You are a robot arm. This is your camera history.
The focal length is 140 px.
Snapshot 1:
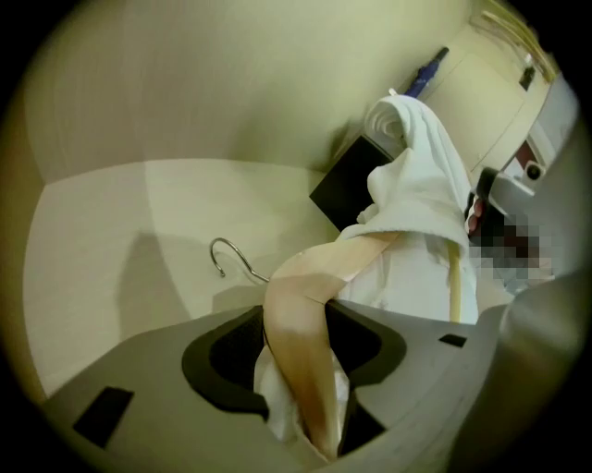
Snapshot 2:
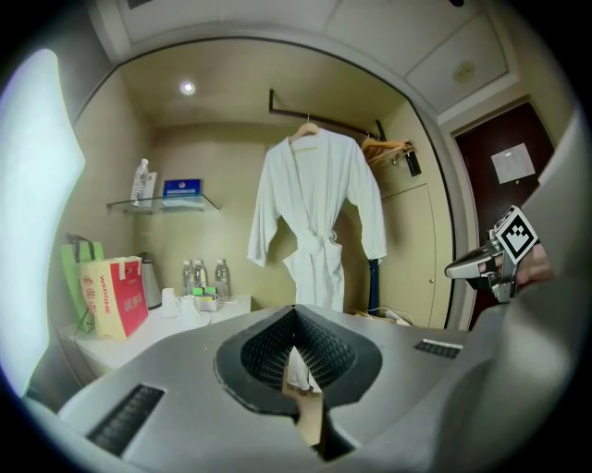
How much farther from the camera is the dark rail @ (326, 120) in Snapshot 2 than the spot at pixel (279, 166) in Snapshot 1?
31.8 centimetres.
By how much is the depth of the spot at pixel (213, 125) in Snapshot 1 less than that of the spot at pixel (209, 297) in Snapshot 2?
35.5 centimetres.
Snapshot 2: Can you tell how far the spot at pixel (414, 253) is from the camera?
70.1 centimetres.
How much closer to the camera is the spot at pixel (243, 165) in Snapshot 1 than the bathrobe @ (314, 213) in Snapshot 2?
32.3 centimetres.
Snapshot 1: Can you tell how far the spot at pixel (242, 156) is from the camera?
25.7 centimetres.
